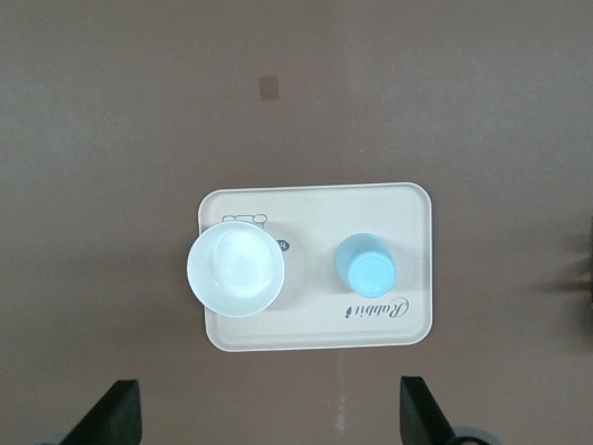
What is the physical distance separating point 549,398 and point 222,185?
0.542 meters

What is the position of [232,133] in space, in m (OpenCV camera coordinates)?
(-0.084, -0.117, 0.575)

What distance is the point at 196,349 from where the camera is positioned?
1.995ft

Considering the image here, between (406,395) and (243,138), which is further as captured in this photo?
(243,138)

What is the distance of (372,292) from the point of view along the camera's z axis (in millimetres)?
500

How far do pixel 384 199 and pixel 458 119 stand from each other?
0.468 feet

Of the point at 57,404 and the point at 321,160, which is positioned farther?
the point at 57,404

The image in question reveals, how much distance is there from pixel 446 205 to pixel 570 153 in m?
0.177

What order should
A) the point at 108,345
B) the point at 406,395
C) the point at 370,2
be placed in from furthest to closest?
the point at 108,345
the point at 370,2
the point at 406,395

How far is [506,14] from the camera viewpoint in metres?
0.553

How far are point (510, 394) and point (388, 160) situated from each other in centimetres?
37.1

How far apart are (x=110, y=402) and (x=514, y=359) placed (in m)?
0.609

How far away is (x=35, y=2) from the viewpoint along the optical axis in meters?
0.559

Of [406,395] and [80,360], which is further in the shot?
[80,360]

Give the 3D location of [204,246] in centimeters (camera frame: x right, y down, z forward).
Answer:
(-11.6, 3.0, 55.7)

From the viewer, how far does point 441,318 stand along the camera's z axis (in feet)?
1.968

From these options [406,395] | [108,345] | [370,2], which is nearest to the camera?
[406,395]

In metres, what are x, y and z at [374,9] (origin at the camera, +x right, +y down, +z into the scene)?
(0.099, -0.272, 0.554)

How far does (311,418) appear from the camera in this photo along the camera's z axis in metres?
0.617

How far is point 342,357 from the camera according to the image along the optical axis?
607 mm

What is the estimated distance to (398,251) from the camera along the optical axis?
23.18 inches

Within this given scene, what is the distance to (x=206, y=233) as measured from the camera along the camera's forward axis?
542 millimetres

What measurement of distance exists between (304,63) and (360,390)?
0.448 metres
